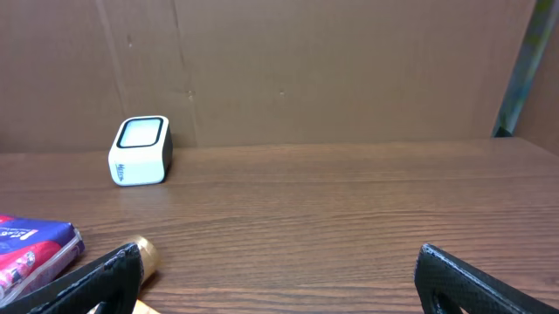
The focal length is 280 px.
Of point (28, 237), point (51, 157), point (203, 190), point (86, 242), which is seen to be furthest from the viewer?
point (51, 157)

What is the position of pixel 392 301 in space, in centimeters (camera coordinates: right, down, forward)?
(11.5, 14.5, 27.9)

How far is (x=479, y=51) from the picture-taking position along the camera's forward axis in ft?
1.850

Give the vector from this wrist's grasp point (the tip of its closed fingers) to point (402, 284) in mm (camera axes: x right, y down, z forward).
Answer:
(132, 101, 201)

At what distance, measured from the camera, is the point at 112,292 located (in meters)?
0.079

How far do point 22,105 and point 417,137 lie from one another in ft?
2.865

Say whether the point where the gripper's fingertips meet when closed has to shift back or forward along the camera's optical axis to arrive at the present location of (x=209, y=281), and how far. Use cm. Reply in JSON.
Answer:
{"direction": "forward", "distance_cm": 21.3}

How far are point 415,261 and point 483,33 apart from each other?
0.490m

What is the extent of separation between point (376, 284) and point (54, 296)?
300 mm

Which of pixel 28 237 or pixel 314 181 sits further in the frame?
pixel 314 181

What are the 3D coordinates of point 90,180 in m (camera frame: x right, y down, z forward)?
(-0.344, 0.045, 0.519)

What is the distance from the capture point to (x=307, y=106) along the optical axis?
2.003ft

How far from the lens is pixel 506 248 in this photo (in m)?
0.338

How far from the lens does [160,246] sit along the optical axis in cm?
35.9

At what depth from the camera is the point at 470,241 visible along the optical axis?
1.147ft

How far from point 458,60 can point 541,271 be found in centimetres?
42.4

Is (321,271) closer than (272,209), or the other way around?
(321,271)

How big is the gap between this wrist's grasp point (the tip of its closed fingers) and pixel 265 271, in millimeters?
243

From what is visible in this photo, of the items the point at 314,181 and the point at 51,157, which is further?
the point at 51,157

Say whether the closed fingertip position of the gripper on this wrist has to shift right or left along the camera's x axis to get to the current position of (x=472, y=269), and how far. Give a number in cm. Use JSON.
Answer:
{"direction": "right", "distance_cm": 5.1}

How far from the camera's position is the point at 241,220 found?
1.318 feet

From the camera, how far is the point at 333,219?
39.8 cm

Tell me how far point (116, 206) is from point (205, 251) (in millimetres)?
191

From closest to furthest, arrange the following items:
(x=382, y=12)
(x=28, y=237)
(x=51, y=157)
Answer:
(x=28, y=237) → (x=382, y=12) → (x=51, y=157)

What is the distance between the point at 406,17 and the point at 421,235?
0.411 meters

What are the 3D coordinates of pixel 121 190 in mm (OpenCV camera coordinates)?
(-266, 60, 483)

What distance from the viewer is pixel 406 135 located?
641 mm
